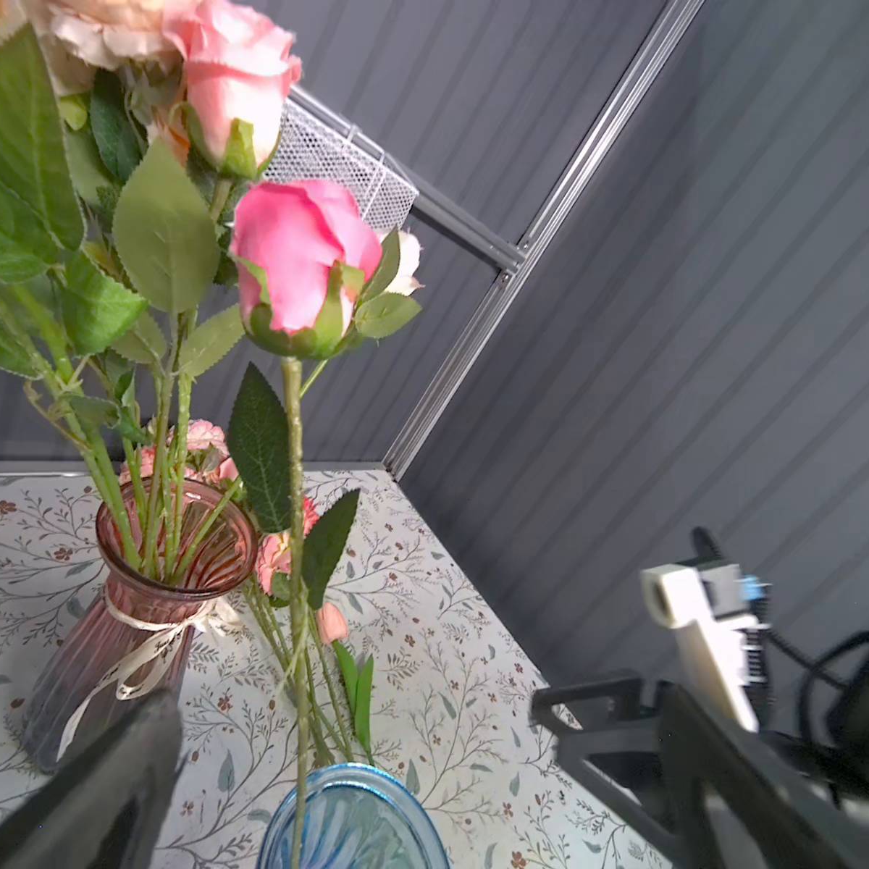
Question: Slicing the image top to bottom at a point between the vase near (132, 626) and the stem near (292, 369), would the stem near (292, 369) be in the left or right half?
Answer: Right.

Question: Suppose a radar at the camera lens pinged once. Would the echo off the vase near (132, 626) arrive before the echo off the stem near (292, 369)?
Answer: No.

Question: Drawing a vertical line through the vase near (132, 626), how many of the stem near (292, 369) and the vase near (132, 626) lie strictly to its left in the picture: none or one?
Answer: None.

